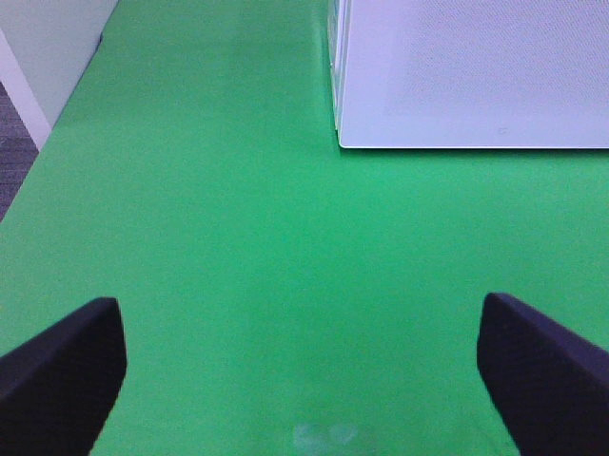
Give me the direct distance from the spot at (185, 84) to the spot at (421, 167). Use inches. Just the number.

12.7

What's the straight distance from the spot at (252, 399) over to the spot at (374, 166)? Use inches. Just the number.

10.7

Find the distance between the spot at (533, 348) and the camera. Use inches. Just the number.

3.8

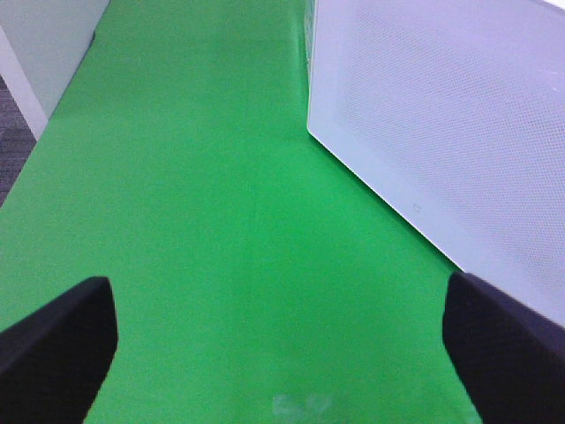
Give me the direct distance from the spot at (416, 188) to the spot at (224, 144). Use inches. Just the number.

9.2

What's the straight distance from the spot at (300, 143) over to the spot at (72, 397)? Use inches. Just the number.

17.5

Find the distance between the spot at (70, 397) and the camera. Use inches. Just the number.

3.8

